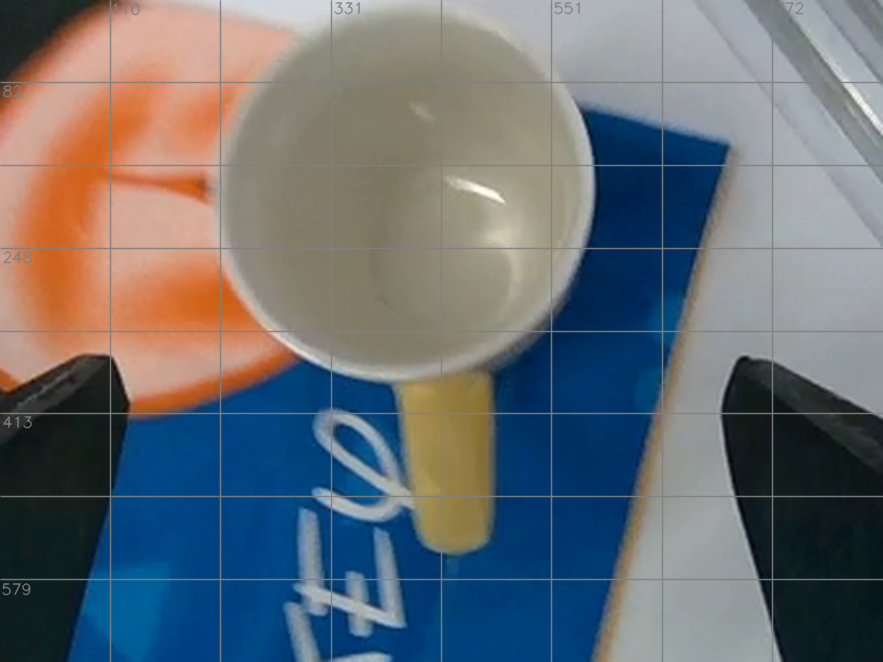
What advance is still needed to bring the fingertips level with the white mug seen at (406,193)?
About 13.1 centimetres.
